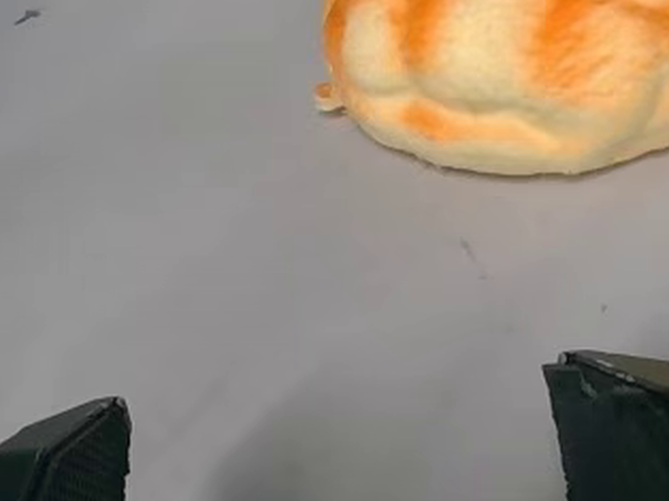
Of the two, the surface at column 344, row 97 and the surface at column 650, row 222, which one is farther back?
The surface at column 344, row 97
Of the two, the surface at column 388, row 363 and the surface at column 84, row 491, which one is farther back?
The surface at column 388, row 363
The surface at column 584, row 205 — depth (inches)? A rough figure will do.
6 in
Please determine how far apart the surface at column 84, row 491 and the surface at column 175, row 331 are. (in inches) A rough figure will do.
3 in
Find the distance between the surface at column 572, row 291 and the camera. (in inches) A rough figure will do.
6 in
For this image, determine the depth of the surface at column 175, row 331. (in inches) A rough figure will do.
6 in
